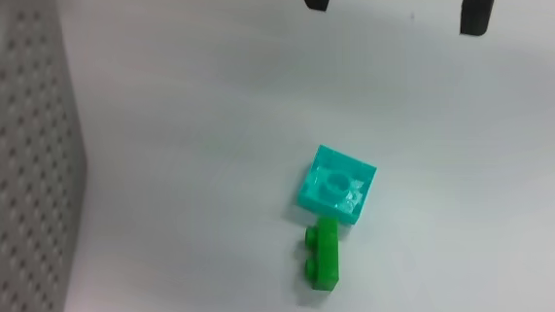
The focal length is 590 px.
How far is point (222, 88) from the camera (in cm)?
32.0
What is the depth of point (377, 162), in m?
0.314
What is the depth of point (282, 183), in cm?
29.8
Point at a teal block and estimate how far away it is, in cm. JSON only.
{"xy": [337, 181], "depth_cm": 29.5}
